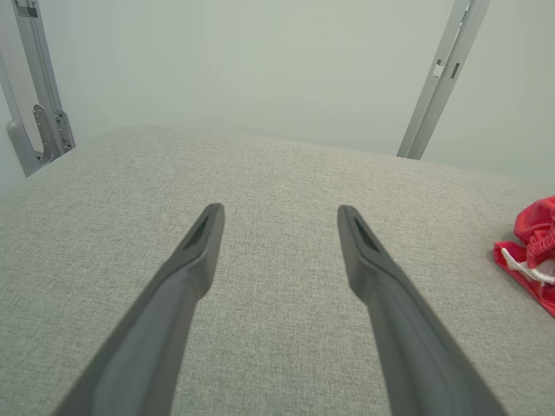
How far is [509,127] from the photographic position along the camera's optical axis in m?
0.727

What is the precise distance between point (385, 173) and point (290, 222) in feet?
0.647

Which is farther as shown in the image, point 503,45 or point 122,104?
point 122,104

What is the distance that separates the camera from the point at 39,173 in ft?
1.055

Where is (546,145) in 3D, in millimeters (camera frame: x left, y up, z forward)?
(-724, 168, 743)

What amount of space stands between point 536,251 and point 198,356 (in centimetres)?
27.8

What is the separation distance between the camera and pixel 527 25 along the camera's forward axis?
1.957ft

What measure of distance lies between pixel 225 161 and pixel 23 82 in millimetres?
721

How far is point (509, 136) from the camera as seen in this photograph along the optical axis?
0.739 m

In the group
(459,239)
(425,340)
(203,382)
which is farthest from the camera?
(459,239)

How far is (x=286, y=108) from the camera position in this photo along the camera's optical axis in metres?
0.735

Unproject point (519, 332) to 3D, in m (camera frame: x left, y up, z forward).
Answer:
(-0.186, -0.096, 0.217)

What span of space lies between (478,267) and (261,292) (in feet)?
0.669

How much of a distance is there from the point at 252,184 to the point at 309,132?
1.597 ft

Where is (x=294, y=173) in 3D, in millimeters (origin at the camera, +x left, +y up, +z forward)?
(-22, 46, 363)

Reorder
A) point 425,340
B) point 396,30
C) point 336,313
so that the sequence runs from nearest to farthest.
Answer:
point 425,340 < point 336,313 < point 396,30

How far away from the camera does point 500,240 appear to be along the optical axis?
30.2 centimetres

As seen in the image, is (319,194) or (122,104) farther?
(122,104)

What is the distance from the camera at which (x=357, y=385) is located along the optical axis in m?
0.178

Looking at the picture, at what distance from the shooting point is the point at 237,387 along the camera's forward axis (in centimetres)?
16.8

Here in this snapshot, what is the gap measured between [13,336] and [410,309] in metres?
0.232

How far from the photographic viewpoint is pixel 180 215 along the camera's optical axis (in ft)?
0.890
